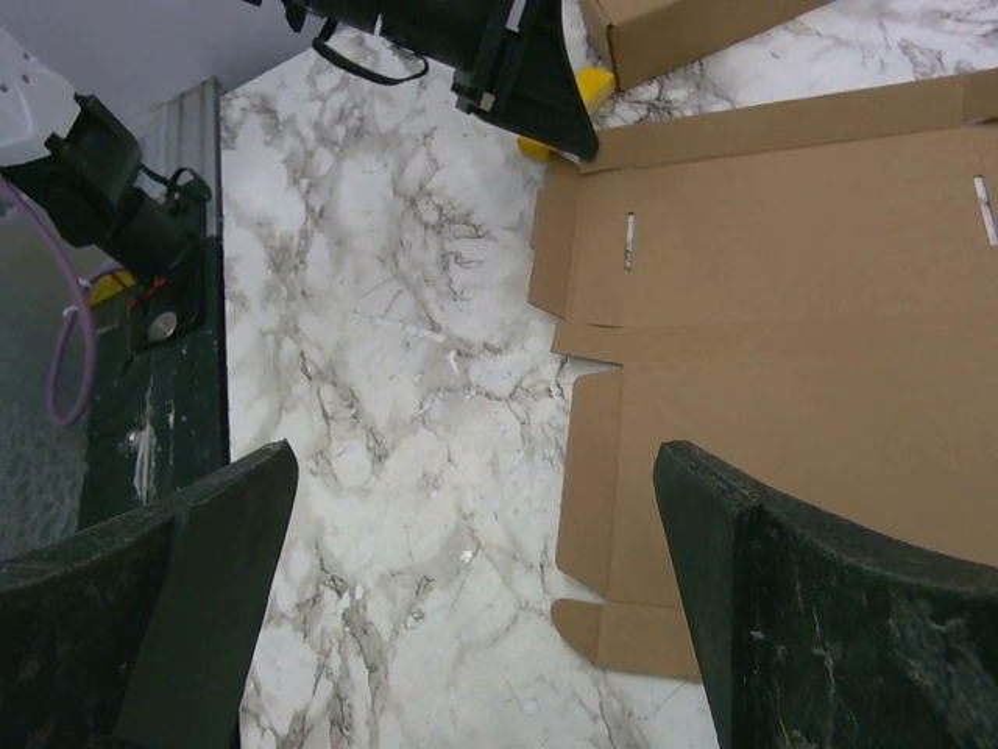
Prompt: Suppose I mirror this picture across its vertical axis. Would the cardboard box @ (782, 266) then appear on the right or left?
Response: Left.

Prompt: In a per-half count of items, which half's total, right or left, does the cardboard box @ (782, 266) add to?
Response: Right.

